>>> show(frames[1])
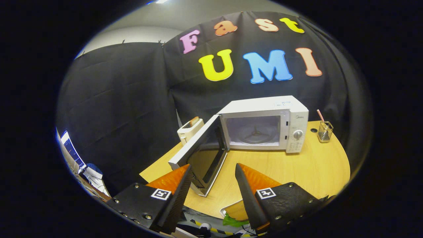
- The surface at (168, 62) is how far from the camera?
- 39.8 inches
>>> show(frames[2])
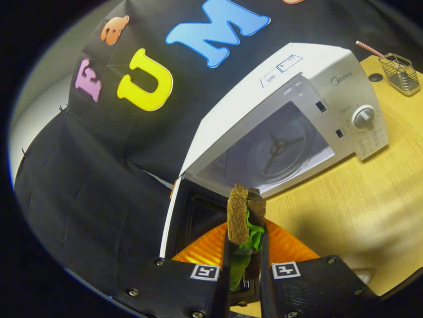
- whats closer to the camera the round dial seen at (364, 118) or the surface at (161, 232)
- The round dial seen at (364, 118)
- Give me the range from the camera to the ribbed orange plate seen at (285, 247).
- 3.2 inches
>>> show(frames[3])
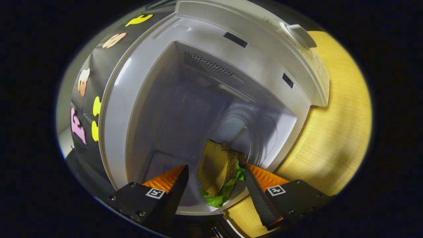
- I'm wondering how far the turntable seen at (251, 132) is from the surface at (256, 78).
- 4.7 inches
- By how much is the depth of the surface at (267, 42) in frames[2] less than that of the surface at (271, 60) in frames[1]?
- 7.4 inches
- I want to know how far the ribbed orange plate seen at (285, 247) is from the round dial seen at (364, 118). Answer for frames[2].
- 8.5 inches
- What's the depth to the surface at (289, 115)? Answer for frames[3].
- 4.7 inches
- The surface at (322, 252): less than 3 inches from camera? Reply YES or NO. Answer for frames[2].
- NO
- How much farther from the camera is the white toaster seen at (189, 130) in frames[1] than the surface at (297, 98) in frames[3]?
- 21.8 inches
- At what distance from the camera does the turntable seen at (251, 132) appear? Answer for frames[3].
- 7.1 inches
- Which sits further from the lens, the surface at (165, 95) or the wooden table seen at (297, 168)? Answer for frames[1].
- The surface at (165, 95)
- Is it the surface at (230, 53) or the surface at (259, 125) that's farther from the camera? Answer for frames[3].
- The surface at (259, 125)
